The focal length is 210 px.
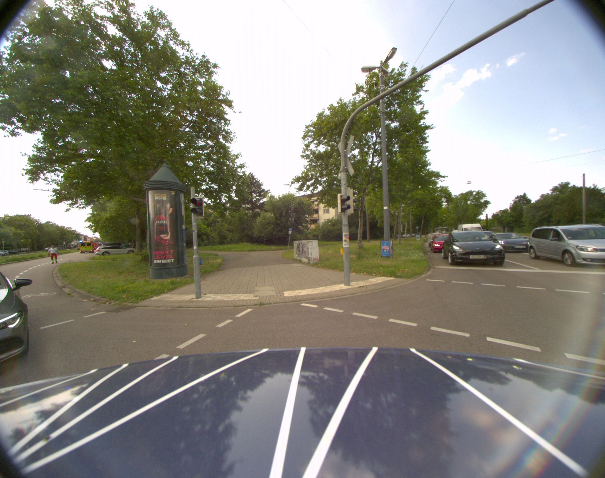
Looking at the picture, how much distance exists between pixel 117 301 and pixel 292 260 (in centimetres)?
1049

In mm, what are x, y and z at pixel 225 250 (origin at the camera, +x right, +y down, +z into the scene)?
(-10542, 1268, 28581)

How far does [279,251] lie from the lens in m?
26.5

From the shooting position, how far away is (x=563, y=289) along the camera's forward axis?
572cm

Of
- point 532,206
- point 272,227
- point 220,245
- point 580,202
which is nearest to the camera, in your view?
point 272,227

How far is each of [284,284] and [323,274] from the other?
2.42 meters

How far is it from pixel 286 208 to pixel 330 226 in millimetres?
15805

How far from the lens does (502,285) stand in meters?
6.52

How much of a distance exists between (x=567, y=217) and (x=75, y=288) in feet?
230

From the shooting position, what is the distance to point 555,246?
893 cm

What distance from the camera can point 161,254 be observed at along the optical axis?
9.40 metres

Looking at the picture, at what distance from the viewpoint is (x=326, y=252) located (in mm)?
19078

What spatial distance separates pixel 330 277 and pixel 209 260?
1246 centimetres

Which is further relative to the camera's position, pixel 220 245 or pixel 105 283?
pixel 220 245

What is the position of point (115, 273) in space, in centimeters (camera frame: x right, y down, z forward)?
(-1033, 175, 1168)

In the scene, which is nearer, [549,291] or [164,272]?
[549,291]

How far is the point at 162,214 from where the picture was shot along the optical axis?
369 inches

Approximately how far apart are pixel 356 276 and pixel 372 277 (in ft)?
2.26

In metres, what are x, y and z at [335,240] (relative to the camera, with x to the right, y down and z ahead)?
(6.64, -0.17, 44.93)

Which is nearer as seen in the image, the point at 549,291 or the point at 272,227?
the point at 549,291

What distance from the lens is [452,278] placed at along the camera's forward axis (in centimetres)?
783

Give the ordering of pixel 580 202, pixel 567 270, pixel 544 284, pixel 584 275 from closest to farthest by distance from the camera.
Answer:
pixel 544 284, pixel 584 275, pixel 567 270, pixel 580 202

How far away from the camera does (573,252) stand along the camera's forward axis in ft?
26.4
